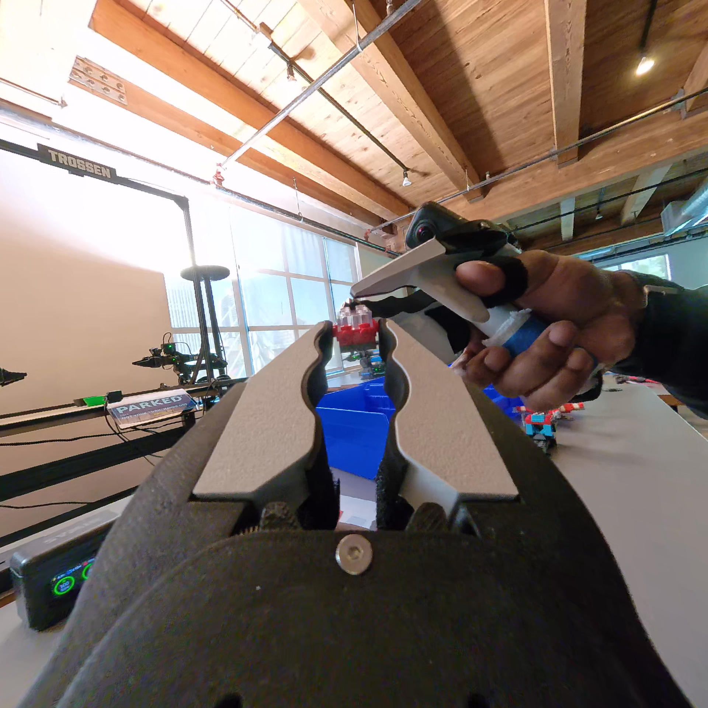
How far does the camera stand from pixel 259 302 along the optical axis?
3.413 m

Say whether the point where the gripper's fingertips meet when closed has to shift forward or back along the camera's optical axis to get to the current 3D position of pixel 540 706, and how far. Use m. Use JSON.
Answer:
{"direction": "back", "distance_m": 0.116}

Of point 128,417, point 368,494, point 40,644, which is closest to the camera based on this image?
point 40,644

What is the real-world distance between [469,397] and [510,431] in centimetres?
1.4

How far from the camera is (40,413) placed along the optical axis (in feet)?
4.117

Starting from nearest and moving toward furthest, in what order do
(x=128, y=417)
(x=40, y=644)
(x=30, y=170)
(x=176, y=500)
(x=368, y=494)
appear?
(x=176, y=500), (x=40, y=644), (x=368, y=494), (x=128, y=417), (x=30, y=170)

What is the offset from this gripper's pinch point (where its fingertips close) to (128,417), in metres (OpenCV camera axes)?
(-0.916, 0.275, 1.054)

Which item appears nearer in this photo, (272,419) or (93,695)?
(93,695)

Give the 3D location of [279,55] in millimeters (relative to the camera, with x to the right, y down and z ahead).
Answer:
(-579, -2327, 2316)

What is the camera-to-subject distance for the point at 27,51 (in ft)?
4.984

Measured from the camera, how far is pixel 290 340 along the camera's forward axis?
373.7 centimetres

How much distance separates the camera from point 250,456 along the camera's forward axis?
2.80 inches

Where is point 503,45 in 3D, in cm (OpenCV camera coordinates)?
(127.5, -263.9, 253.9)

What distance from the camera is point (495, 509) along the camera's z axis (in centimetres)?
6.1

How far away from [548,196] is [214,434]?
5492 millimetres

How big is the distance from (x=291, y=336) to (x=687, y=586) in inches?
146.70

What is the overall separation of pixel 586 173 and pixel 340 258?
3511 mm

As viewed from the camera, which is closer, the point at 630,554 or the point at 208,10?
the point at 630,554

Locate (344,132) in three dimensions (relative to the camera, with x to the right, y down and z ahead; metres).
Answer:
(-0.101, -2.467, 3.310)

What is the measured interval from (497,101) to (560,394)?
4.245 metres

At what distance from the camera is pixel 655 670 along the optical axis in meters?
0.042

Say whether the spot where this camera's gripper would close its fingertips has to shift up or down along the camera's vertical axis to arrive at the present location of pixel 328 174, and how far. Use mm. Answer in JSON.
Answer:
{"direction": "up", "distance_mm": 2125}

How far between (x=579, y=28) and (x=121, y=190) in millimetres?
3693

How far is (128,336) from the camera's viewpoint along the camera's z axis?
228.2cm

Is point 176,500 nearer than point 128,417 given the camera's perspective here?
Yes

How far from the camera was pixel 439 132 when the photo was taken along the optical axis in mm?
3128

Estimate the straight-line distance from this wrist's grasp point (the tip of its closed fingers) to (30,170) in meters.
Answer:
3.028
